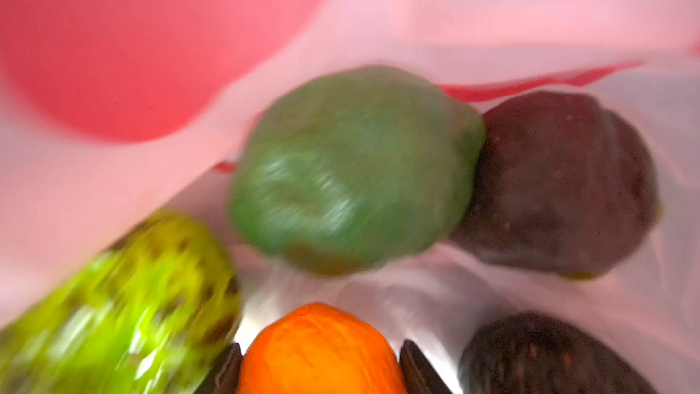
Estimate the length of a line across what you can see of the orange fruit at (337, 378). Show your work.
Real span ≈ 4.4 cm
Edge pixels: (240, 378), (403, 378)
Span in pixels = 403 - 240 = 163 px
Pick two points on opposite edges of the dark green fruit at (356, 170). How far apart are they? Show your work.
Real span ≈ 7.4 cm
Edge pixels: (253, 131), (463, 212)
Span in pixels = √((463 - 253)² + (212 - 131)²) = 225 px
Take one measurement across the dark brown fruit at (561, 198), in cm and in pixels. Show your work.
Real span ≈ 5.3 cm
Edge pixels: (542, 270), (589, 96)
Span in pixels = √((589 - 542)² + (270 - 96)²) = 180 px
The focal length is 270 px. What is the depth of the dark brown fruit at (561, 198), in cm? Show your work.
Depth = focal length · real span / span in pixels = 270 · 5.3 / 180 = 8.0 cm
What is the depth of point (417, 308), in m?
0.129
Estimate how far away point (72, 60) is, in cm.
13.9
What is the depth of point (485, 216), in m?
0.089
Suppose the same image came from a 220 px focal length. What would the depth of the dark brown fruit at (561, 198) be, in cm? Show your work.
Depth = focal length · real span / span in pixels = 220 · 5.3 / 180 = 6.5 cm
